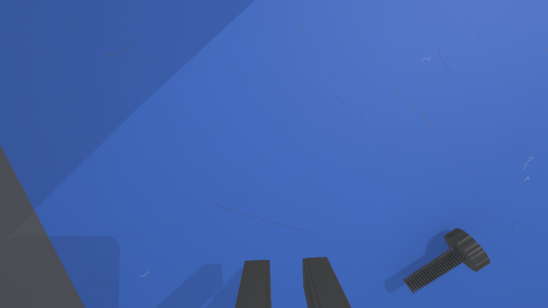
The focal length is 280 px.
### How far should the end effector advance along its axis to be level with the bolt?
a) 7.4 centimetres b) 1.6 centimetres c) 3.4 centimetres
c) 3.4 centimetres

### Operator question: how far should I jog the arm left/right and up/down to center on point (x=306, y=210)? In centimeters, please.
Right 1.6 centimetres, up 1.1 centimetres

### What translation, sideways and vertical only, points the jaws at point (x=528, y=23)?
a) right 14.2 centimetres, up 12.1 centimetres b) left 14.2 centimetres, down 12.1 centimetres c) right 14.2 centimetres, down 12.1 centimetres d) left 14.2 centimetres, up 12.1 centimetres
a) right 14.2 centimetres, up 12.1 centimetres

